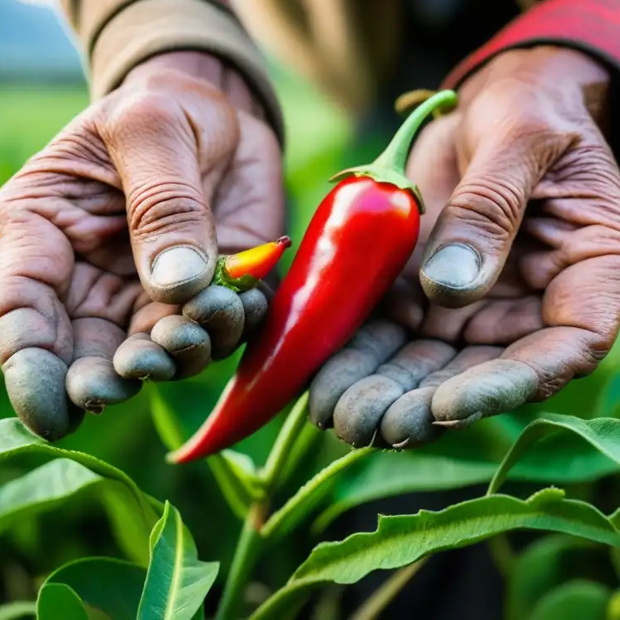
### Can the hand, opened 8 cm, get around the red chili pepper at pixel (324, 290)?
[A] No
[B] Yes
[B]

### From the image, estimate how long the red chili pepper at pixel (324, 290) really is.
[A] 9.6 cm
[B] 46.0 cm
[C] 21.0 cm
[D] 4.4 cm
[C]

